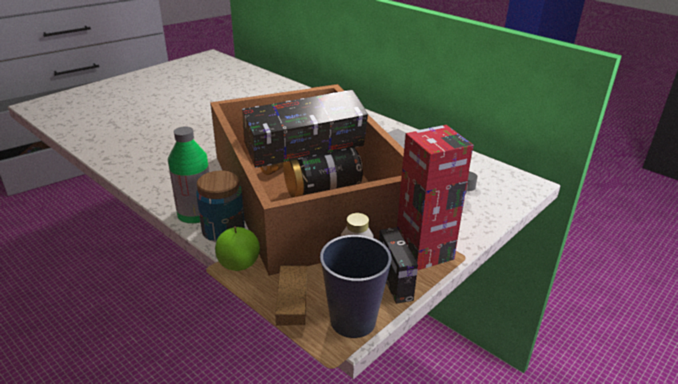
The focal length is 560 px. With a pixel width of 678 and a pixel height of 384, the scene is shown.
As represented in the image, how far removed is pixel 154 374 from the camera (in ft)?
4.628

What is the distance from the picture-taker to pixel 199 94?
54.46 inches

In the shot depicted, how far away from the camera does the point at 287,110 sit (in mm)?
926

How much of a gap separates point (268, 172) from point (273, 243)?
281 millimetres

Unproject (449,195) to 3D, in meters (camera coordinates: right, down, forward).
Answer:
(0.156, 0.005, 0.784)

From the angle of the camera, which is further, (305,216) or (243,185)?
(243,185)

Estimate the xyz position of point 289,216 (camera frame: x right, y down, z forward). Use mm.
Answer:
(-70, 34, 782)

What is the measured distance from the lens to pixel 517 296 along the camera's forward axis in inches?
52.92

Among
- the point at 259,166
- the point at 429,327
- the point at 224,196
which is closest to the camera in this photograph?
the point at 224,196

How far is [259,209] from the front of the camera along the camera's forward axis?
79.2 centimetres

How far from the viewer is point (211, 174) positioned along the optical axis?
873 mm

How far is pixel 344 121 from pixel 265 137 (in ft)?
0.442

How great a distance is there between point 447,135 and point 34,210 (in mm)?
1755

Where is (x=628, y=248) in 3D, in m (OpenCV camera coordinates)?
(0.975, 0.190, 1.874)

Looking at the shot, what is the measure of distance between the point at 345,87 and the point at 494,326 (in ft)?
2.402

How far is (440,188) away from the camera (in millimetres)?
770

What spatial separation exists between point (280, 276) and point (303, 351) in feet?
2.464

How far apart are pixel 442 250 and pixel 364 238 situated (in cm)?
17.1

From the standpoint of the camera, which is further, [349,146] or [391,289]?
[349,146]

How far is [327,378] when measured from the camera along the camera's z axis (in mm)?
1409

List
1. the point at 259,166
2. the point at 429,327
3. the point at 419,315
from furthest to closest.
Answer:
the point at 429,327, the point at 259,166, the point at 419,315

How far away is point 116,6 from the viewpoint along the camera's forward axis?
7.068 ft
